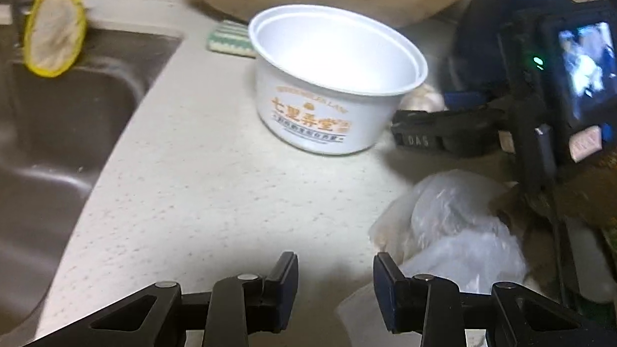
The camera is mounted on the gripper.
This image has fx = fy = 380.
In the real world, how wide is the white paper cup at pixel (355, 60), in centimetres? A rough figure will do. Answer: around 13 cm
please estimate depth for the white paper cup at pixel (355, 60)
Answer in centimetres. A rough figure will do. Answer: around 34 cm
